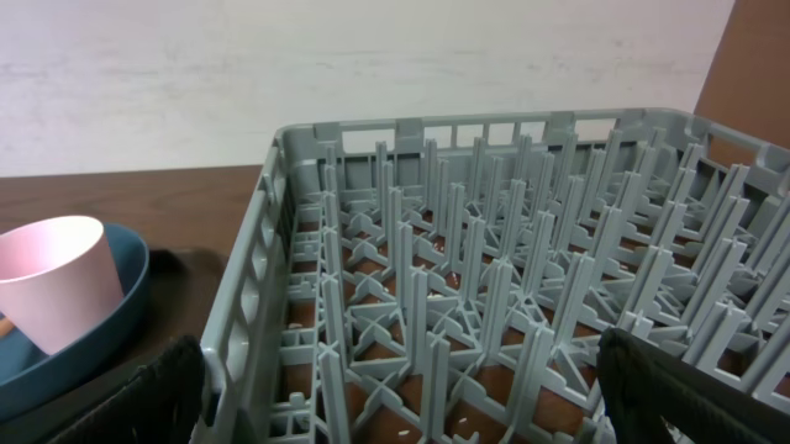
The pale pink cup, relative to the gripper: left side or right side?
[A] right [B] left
[B] left
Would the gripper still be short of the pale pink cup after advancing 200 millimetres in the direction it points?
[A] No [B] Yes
[A] No
